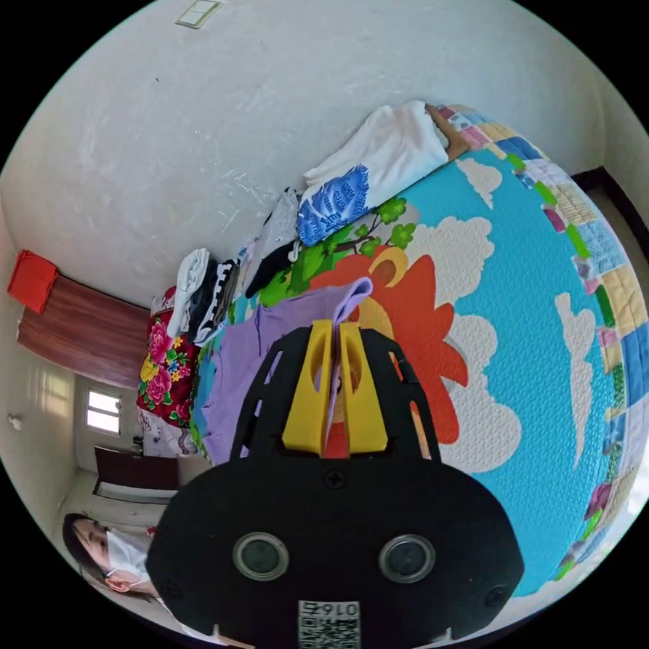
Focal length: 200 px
Q: distance between the spot at pixel (410, 296) and the spot at pixel (470, 236) (inches)?
Approx. 4.5 inches
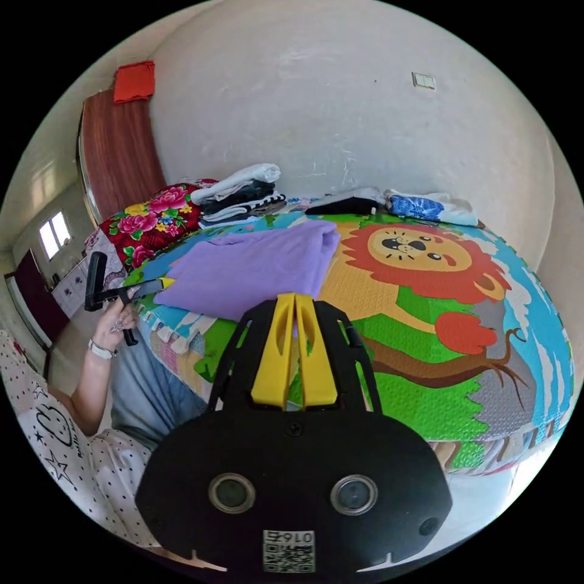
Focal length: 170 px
Q: distance between the spot at pixel (342, 229) and the spot at pixel (167, 424) (inches)?
Approx. 28.6 inches
